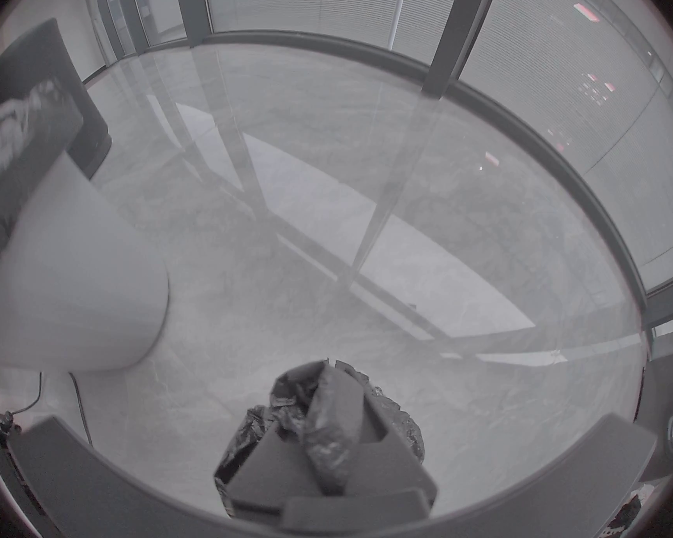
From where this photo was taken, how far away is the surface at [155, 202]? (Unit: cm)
Around 25.8 cm.
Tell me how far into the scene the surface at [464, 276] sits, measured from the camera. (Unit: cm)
Around 26.0 cm.
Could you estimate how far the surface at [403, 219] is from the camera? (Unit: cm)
Around 28.3 cm.
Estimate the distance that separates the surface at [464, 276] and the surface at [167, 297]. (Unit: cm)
Around 40.5 cm.
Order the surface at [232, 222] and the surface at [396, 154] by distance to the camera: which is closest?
The surface at [232, 222].
